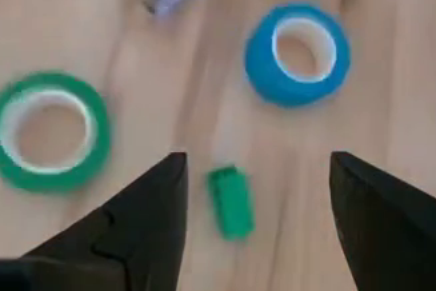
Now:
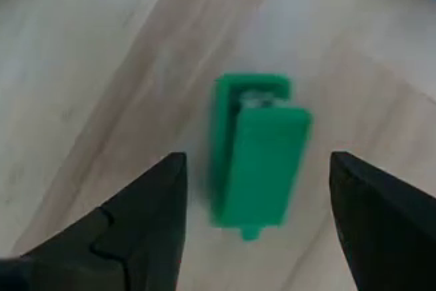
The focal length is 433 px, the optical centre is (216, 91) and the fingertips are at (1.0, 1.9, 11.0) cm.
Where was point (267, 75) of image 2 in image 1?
[225, 163]
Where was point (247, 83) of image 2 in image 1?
[218, 170]
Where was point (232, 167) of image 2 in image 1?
[221, 207]
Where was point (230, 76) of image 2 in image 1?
[211, 170]
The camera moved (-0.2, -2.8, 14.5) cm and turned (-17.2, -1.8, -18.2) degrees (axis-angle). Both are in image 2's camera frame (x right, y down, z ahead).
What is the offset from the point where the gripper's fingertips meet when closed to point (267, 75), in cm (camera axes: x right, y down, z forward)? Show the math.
Match in image 1: (225, 163)
Lens distortion: small
Corrected for the turn = (225, 163) rotated by (17.2, 1.8, 18.2) degrees = (236, 36)
Parallax in y = 36 - 75 = -39 px
Pixels from centre = 36 - 91 = -55 px
Depth = (focal length × move down - pixels from centre × move ahead) / parallax = (433 × (-2.8) - (-55) × 14.5) / (-39) = (-1212.4 - (-797.5)) / (-39) = -414.9 / (-39) = 10.6 cm
Right of the camera = (x - centre x) × depth / focal length = (267 - 216) × 10.6 / 433 = 1.2 cm
Down from the camera = (y - centre y) × depth / focal length = (75 - 91) × 10.6 / 433 = -0.4 cm
Offset = (right, down, depth) - fingertips = (1.2, -0.4, 10.6) - (1.0, 1.9, 11.0) = (0.2, -2.3, -0.4) cm
Between the fingers? no
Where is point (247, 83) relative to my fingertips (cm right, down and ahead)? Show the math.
Match in image 1: (218, 170)
Lens distortion: small
Corrected for the turn = (218, 170) rotated by (17.2, 1.8, 18.2) degrees = (227, 40)
Parallax in y = 40 - 83 = -43 px
Pixels from centre = 40 - 91 = -51 px
Depth = (focal length × move down - pixels from centre × move ahead) / parallax = (433 × (-2.8) - (-51) × 14.5) / (-43) = (-1212.4 - (-739.5)) / (-43) = -472.9 / (-43) = 11.0 cm
Right of the camera = (x - centre x) × depth / focal length = (247 - 216) × 11.0 / 433 = 0.8 cm
Down from the camera = (y - centre y) × depth / focal length = (83 - 91) × 11.0 / 433 = -0.2 cm
Offset = (right, down, depth) - fingertips = (0.8, -0.2, 11.0) - (1.0, 1.9, 11.0) = (-0.2, -2.1, 0.0) cm
Between the fingers? no
